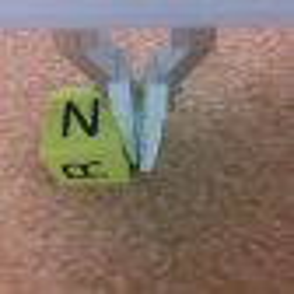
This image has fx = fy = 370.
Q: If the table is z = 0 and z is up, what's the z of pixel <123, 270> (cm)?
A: 0.0
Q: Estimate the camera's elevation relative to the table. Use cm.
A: 16.2
